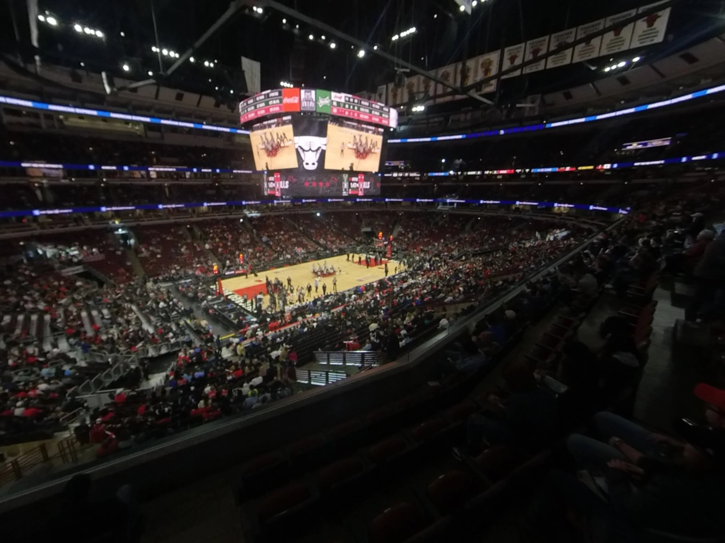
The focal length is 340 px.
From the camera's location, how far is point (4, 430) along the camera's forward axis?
6064mm

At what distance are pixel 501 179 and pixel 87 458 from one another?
3701 cm

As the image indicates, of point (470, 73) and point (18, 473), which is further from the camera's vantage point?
point (470, 73)

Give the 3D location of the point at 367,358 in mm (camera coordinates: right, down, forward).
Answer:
(42, 2138, 8351)

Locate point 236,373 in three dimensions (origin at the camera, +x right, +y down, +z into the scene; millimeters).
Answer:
(-3287, 2620, 8426)

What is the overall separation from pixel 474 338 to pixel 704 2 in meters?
20.6

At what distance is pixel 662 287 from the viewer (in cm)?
709

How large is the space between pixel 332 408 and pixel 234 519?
145 cm

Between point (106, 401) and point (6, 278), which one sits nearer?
point (106, 401)

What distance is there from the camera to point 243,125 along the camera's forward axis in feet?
74.4

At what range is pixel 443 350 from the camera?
5.23 meters

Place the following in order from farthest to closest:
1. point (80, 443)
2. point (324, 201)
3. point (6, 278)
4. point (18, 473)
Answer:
point (324, 201)
point (6, 278)
point (80, 443)
point (18, 473)

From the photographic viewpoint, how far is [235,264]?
82.8 feet

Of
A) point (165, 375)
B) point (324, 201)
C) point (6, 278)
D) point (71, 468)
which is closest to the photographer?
point (71, 468)

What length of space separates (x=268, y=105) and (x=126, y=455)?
20329 millimetres

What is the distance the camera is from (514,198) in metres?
33.0

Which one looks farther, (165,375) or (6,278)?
(6,278)

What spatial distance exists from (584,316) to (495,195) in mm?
31924

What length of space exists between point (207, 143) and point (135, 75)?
1494cm

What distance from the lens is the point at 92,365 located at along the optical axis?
9669 mm

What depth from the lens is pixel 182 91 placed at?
2619 cm

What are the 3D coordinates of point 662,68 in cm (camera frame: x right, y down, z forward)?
(1724, -1188, 2136)

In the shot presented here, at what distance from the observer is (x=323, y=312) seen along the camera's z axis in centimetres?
1570
